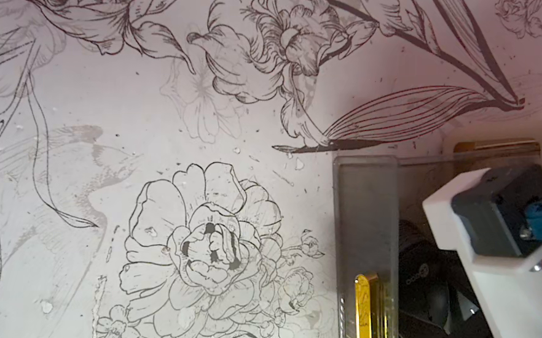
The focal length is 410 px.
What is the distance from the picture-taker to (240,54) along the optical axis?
0.264 metres

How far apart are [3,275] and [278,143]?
0.174 meters

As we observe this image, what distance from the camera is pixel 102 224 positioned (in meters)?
0.221

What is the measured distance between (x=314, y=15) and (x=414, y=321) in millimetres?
196

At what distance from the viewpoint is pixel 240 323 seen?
0.264 meters

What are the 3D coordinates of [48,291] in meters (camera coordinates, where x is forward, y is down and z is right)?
(0.206, 0.061, -0.118)

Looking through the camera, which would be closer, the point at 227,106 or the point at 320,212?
the point at 227,106

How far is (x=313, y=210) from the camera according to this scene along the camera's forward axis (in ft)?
0.962

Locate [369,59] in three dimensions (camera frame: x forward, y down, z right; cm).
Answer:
(31.8, -7.2, 7.0)

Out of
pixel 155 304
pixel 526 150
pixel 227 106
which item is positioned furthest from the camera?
pixel 526 150

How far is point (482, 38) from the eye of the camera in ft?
1.251

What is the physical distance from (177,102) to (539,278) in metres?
0.204

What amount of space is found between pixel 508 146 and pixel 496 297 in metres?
0.150

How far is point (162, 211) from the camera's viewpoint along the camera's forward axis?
0.237 meters

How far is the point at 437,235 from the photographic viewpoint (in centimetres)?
21.0

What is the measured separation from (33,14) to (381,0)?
0.232 m

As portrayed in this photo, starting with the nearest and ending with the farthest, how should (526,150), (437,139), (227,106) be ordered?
(227,106), (526,150), (437,139)

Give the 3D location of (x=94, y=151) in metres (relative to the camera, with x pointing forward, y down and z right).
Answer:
(0.219, -0.008, -0.096)

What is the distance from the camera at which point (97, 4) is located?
221 millimetres

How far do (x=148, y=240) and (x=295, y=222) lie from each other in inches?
4.01

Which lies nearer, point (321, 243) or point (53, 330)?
point (53, 330)

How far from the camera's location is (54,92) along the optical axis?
0.210 metres

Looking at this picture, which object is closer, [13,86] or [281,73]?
[13,86]
